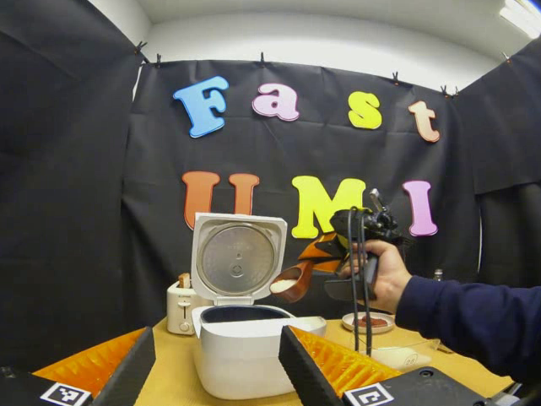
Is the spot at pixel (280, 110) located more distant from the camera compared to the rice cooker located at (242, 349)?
yes
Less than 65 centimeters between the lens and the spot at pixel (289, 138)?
no
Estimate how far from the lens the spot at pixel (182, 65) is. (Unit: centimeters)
I'd say 114.4 centimeters.
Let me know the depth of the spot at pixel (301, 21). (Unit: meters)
Roughly 1.672 meters.
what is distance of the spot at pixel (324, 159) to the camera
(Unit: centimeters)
I'd estimate 117.4 centimeters.
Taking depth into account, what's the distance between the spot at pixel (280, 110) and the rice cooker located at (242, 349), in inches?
Looks like 44.0 inches.
